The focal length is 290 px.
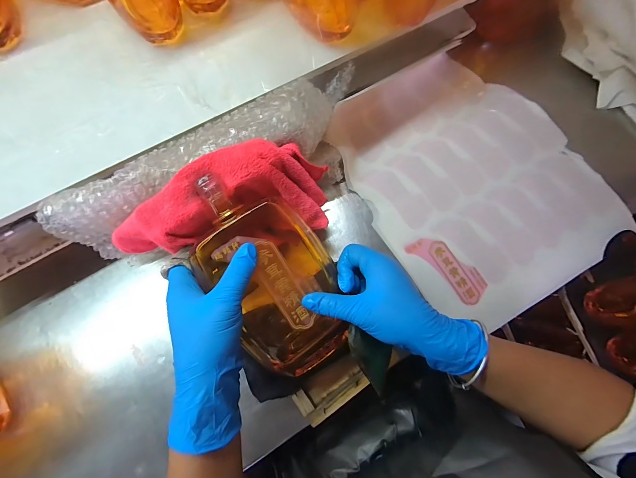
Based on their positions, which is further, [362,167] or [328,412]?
[362,167]

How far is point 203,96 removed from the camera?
0.30m

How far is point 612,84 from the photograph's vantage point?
0.41m

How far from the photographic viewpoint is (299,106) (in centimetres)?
29.2

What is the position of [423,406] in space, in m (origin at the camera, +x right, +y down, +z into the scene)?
(0.124, 0.196, 0.336)

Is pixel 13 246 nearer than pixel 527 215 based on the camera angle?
Yes

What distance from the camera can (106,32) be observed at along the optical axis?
31.7cm

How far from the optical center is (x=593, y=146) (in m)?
0.43

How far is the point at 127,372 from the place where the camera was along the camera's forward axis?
35.2cm

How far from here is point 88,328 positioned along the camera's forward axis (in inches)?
14.21

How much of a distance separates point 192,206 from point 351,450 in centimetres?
32.3

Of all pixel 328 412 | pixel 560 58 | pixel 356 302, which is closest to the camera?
pixel 356 302

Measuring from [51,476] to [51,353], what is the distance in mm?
139

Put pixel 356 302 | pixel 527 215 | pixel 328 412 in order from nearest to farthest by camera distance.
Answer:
1. pixel 356 302
2. pixel 328 412
3. pixel 527 215

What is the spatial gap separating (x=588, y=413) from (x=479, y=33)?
539 mm

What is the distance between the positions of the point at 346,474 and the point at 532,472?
0.627 feet

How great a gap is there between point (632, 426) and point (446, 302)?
177 mm

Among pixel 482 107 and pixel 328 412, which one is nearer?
pixel 328 412

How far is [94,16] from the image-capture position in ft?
1.05

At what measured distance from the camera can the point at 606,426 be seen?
24.4cm

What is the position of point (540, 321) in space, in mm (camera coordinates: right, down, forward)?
(485, 179, 627)

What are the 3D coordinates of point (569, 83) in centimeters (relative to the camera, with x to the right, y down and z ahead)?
(38.0, -23.4, 43.3)

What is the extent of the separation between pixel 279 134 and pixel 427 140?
0.23 metres
